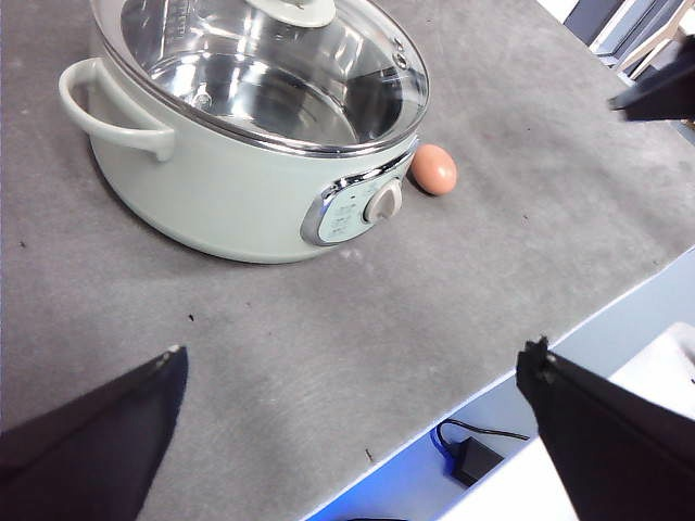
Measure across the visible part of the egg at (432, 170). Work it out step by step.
True size ≈ 4.5 cm
Opposite edges: (419, 184), (449, 154)
Size in the image = √((449 - 419)² + (184 - 154)²) = 42 px
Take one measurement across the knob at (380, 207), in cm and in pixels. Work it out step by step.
True size ≈ 3.5 cm
Opposite edges: (367, 221), (400, 188)
Size in the image = √((400 - 367)² + (221 - 188)²) = 47 px
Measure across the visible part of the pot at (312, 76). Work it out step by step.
True size ≈ 20.8 cm
Opposite edges: (85, 131), (415, 131)
Size in the image = 415 - 85 = 330 px
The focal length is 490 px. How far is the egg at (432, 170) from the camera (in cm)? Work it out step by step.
Depth = focal length · true size / size in the image = 490 · 4.5 / 42 = 52.5 cm
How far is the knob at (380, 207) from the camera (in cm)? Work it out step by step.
Depth = focal length · true size / size in the image = 490 · 3.5 / 47 = 36.5 cm
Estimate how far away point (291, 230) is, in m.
0.348
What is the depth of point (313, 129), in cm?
48.0
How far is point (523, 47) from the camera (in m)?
0.838
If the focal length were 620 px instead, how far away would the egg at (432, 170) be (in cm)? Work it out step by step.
Depth = focal length · true size / size in the image = 620 · 4.5 / 42 = 66.4 cm
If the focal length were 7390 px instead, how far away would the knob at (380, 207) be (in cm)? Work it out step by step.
Depth = focal length · true size / size in the image = 7390 · 3.5 / 47 = 550.3 cm
